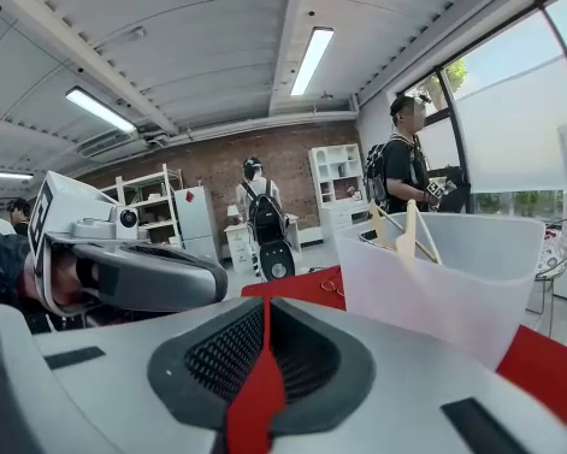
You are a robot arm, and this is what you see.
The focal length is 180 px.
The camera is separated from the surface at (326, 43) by 1.34 m.
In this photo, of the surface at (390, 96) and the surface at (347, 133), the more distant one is the surface at (347, 133).
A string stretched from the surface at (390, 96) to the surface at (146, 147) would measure 4.90 m.
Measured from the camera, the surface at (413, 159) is 1.04 m away.
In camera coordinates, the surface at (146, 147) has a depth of 2.98 m.
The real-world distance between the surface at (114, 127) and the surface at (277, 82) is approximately 2.85 m.
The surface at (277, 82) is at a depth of 2.20 m.
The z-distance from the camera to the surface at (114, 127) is 2.10 m.
